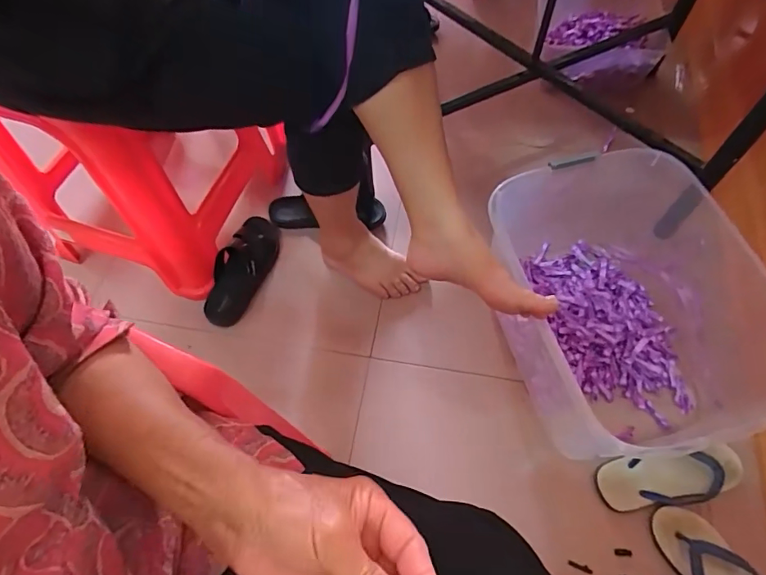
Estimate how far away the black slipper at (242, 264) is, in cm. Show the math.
Edges: (269, 221), (208, 321)
True span parallel to the image plane ≈ 24.2 cm
Apparent span = √((269 - 208)² + (321 - 221)²) = 117 px
Focal length ≈ 470 px
Distance from the camera = focal length · true span / apparent span = 470 · 24.2 / 117 = 97.2 cm
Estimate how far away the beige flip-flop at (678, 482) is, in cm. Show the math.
Edges: (596, 488), (742, 469)
True span parallel to the image plane ≈ 24.2 cm
Apparent span = √((742 - 596)² + (488 - 469)²) = 147 px
Distance from the camera = focal length · true span / apparent span = 470 · 24.2 / 147 = 77.4 cm
